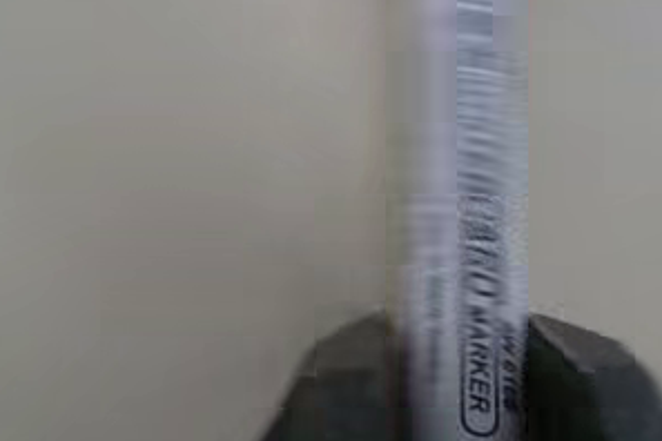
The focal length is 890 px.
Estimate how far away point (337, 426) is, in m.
0.07
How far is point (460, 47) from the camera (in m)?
0.11
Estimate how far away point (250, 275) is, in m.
0.10
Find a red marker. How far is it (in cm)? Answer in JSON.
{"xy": [466, 310], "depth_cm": 9.6}
